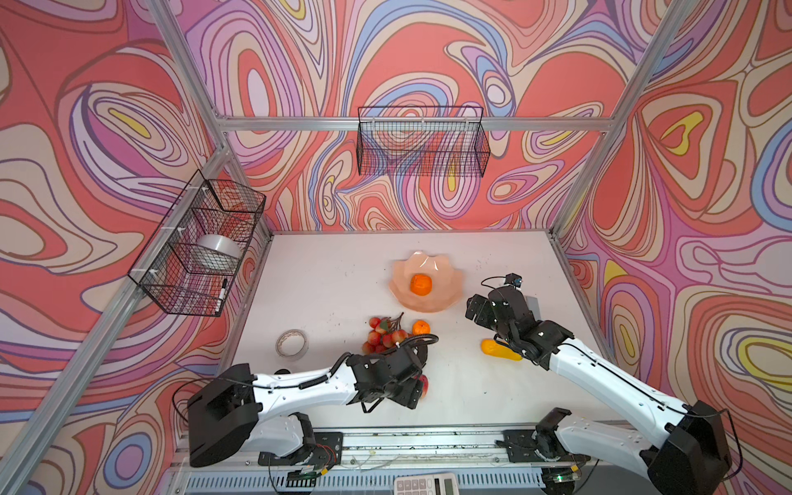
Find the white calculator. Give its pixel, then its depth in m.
(422, 480), 0.687 m
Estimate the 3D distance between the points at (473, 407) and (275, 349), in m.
0.589
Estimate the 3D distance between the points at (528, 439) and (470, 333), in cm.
31.3
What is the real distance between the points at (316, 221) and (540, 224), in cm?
94.2
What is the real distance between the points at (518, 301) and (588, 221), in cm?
67.6
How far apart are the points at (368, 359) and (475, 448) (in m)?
0.403
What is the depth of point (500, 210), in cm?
121.8
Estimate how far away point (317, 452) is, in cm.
73.5
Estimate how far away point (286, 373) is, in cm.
49.0
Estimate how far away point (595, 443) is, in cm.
55.2
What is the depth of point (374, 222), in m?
1.241
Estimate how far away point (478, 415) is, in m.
0.799
